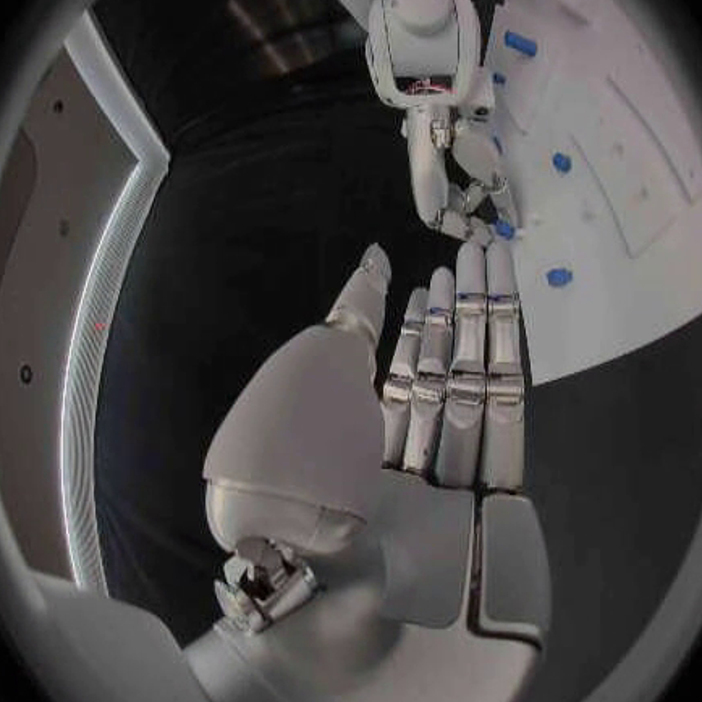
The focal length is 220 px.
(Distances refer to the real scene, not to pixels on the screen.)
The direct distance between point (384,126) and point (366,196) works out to 53.0 cm.
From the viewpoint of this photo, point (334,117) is 101.8 cm away.
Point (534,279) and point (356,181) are 82.2 cm apart.
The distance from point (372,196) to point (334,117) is 69.3 cm.
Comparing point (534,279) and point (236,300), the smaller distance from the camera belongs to point (534,279).
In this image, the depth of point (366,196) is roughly 78.9 cm.
